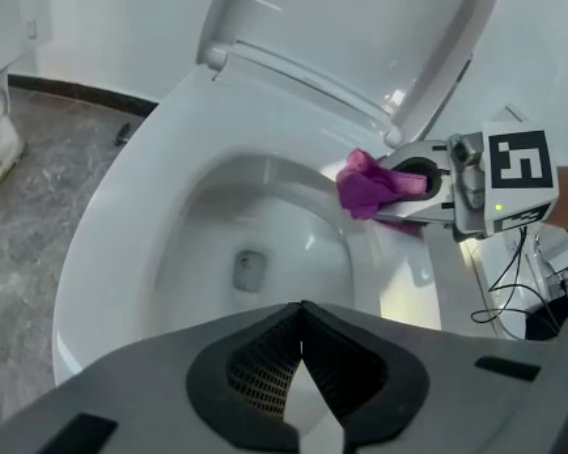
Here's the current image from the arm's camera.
**Question:** what's the real distance pixel (x=240, y=241) to the purple cloth at (x=365, y=183)
(Unit: cm)
**Answer:** approximately 30.8 cm

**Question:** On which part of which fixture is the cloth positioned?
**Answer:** The cloth is on the rim of the toilet bowl.

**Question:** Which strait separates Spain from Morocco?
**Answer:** The Strait of Gibraltar separates Spain from Morocco.

**Question:** What's the range from the camera to pixel (x=240, y=241), in cm?
**Answer:** approximately 42.9 cm

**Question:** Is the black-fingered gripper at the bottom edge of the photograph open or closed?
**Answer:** The gripper at the bottom edge appears to be closed, with its fingertips together.

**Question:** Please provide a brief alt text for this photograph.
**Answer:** A robotic gripper holds a purple cloth against the rim of a white toilet, while a second gripper with black fingers appears in the foreground.

**Question:** From this vantage point, how far off is the purple cloth at (x=365, y=183), in cm?
**Answer:** approximately 18.8 cm

